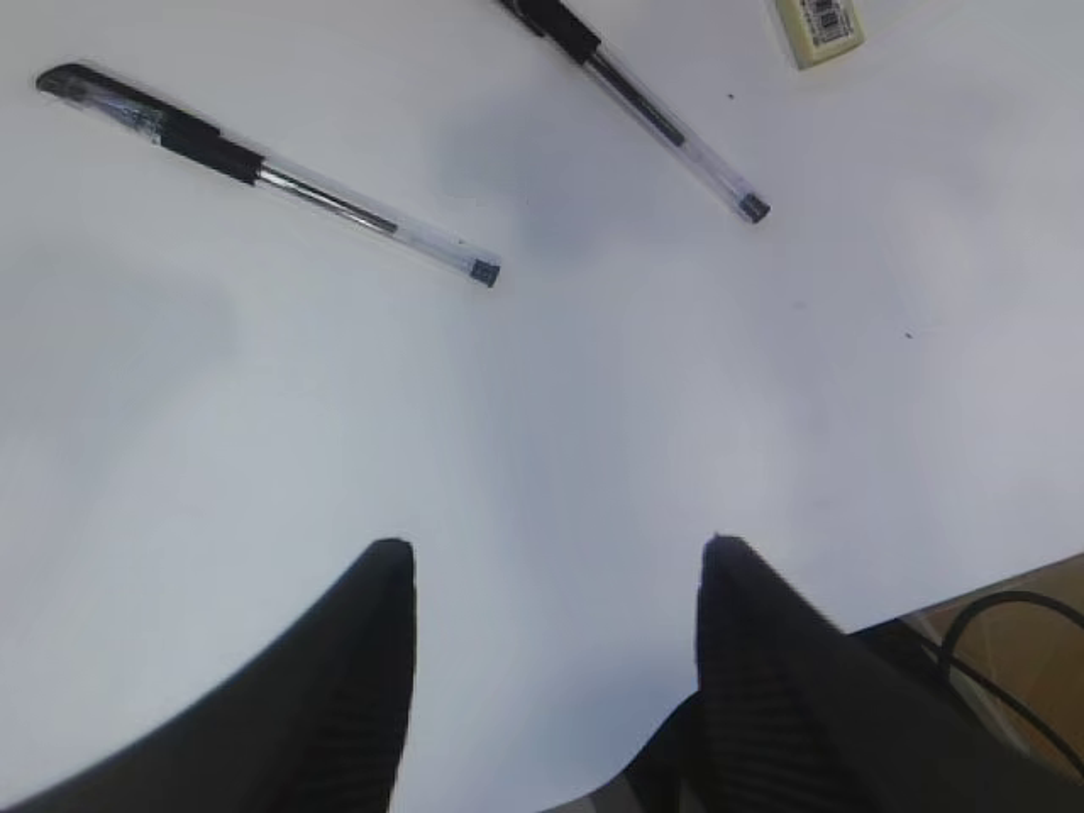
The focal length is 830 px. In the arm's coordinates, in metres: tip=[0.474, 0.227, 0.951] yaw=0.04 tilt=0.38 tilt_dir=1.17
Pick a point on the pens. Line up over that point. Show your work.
Pens: at (270, 173)
Going straight down, the gripper lands at: (469, 455)
Error right in the picture ≈ -0.066 m
Error up in the picture ≈ 0.093 m
Picture right, in the arm's axes = (cos(yaw), sin(yaw)) = (cos(0.04), sin(0.04)) = (0.999, 0.040)
Picture up, in the arm's axes = (-sin(yaw), cos(yaw)) = (-0.040, 0.999)
Move = error right × picture right + error up × picture up = -0.066 × (0.999, 0.040) + 0.093 × (-0.040, 0.999) = (-0.070, 0.090) m
Goal = tip + move = (0.474, 0.227) + (-0.070, 0.090) = (0.404, 0.317) m
Distance to move = √((-0.070)² + 0.090²) = 0.114 m
Lined up before moving (within 0.02 m)? 0.114 ≥ 0.02, so no
